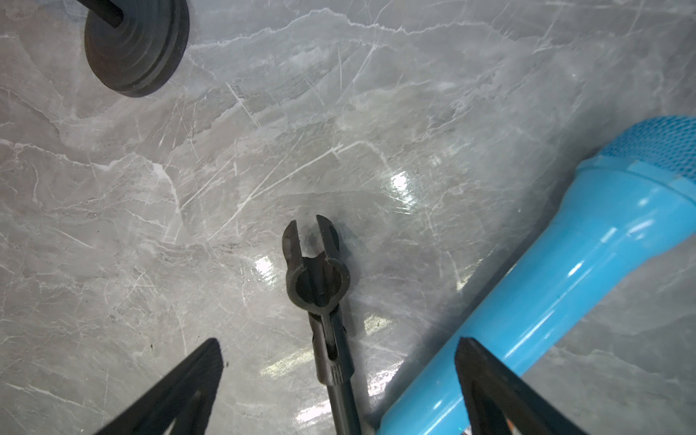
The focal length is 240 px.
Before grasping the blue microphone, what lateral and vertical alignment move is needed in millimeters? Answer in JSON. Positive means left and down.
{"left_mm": -124, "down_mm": -39}
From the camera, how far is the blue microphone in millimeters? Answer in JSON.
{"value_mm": 107}
